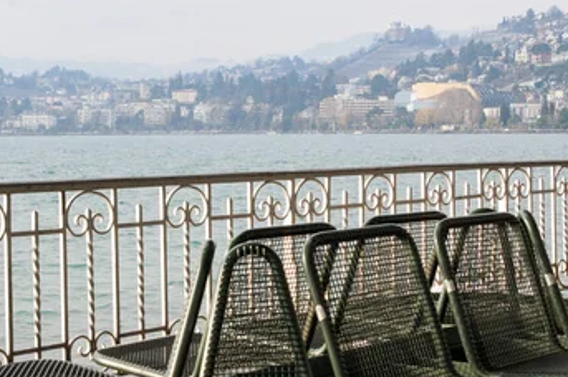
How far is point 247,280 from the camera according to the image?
3.61 m

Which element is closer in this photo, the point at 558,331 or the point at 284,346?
the point at 284,346

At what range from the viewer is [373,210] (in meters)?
10.3

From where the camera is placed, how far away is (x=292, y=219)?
28.5 ft

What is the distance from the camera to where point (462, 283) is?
451cm

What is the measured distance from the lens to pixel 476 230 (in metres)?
4.67

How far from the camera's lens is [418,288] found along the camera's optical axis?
4.12 meters

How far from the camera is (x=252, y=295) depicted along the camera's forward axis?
11.9ft

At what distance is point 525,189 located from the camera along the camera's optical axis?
11318 millimetres

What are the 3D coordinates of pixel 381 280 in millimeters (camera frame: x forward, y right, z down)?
(4088, 343, 323)

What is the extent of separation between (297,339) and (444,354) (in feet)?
2.52

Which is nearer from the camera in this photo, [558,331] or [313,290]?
[313,290]

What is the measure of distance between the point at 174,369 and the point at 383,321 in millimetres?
858

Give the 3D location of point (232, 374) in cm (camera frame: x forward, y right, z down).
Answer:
(360, -16, 58)

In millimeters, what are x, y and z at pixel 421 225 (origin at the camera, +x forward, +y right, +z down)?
(5000, 589, 160)

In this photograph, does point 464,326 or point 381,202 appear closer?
point 464,326

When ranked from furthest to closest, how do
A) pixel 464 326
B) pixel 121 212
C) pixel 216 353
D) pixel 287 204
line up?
1. pixel 121 212
2. pixel 287 204
3. pixel 464 326
4. pixel 216 353

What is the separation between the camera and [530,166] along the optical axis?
1088 cm

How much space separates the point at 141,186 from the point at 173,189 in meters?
1.21

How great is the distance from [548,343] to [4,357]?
134 inches

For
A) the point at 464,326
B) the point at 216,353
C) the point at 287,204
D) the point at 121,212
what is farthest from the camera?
the point at 121,212

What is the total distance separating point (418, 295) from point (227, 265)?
0.88m

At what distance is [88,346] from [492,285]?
3.36 m
